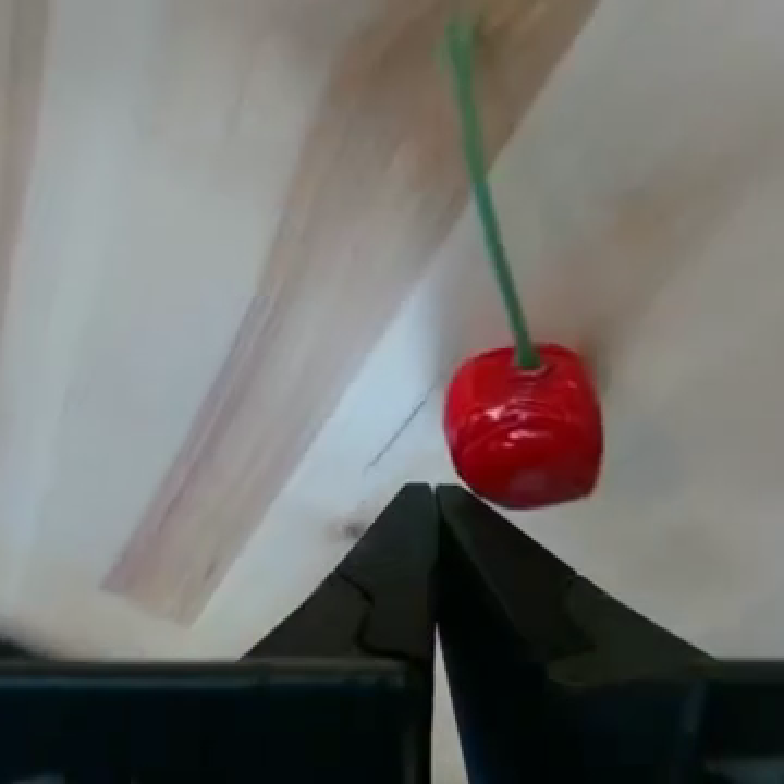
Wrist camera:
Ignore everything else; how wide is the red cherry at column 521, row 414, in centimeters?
2.1 centimeters or so.
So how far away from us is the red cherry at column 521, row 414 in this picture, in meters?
The red cherry at column 521, row 414 sits about 0.096 meters away.
